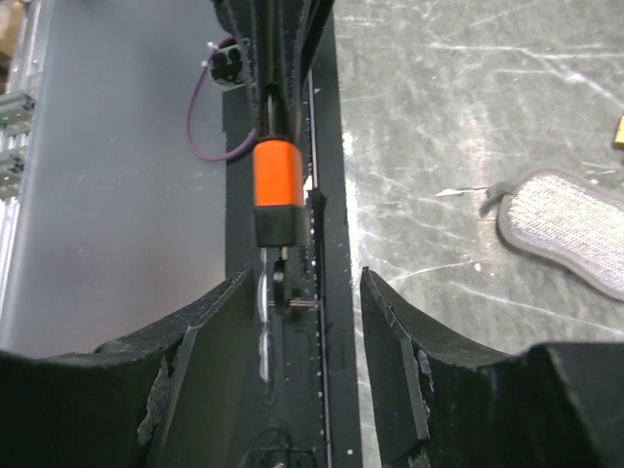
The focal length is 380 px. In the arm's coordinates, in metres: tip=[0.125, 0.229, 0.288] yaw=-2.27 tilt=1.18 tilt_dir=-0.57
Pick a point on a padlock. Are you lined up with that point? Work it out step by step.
Padlock: at (277, 190)
Where the gripper would land if it went straight down: (390, 320)
Error right in the picture ≈ -0.007 m
Error up in the picture ≈ 0.033 m
Picture right, in the arm's axes = (cos(yaw), sin(yaw)) = (cos(-2.27), sin(-2.27)) = (-0.644, -0.765)
Picture up, in the arm's axes = (-sin(yaw), cos(yaw)) = (0.765, -0.644)
Move = error right · picture right + error up · picture up = -0.007 · (-0.644, -0.765) + 0.033 · (0.765, -0.644) = (0.030, -0.016) m
New position = tip + move = (0.125, 0.229) + (0.030, -0.016) = (0.155, 0.213) m
Distance to move = √(0.030² + (-0.016)²) = 0.034 m
Lined up (within 0.02 m)? 0.034 ≥ 0.02, so no
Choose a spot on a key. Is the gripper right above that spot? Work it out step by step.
Key: at (281, 285)
Where the gripper would land if it went straight down: (390, 320)
Error right in the picture ≈ -0.012 m
Error up in the picture ≈ -0.001 m
Picture right, in the arm's axes = (cos(yaw), sin(yaw)) = (cos(-2.27), sin(-2.27)) = (-0.644, -0.765)
Picture up, in the arm's axes = (-sin(yaw), cos(yaw)) = (0.765, -0.644)
Move = error right · picture right + error up · picture up = -0.012 · (-0.644, -0.765) + (-0.001) · (0.765, -0.644) = (0.007, 0.010) m
New position = tip + move = (0.125, 0.229) + (0.007, 0.010) = (0.132, 0.239) m
Distance to move = √(0.007² + 0.010²) = 0.012 m
Lined up (within 0.02 m)? 0.012 < 0.02, so yes
